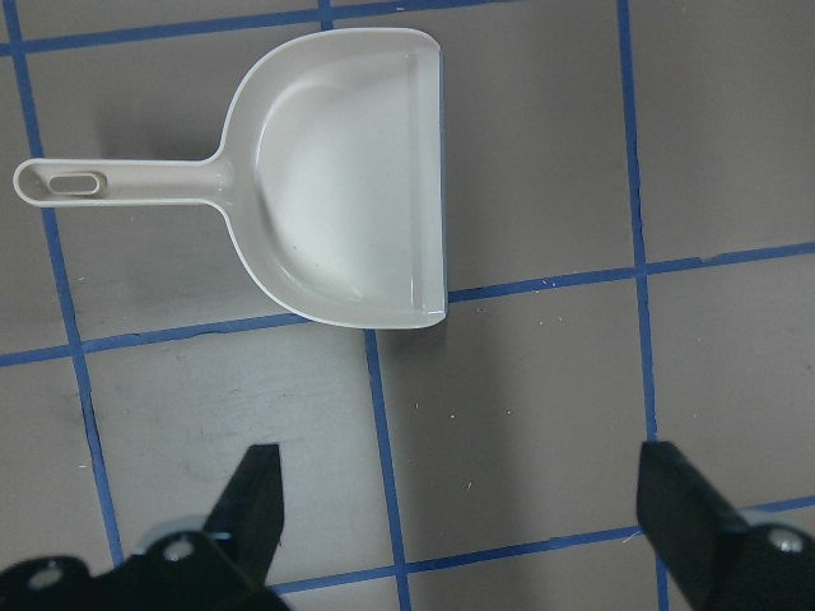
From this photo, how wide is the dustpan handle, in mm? 29
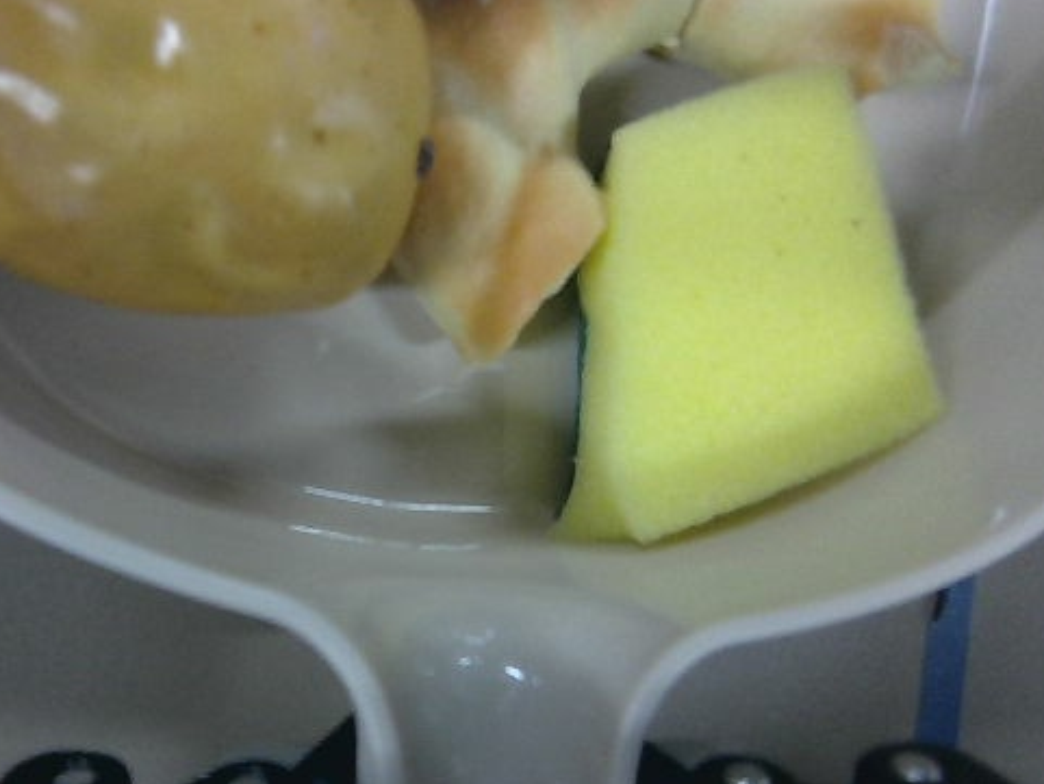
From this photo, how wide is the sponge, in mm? 51
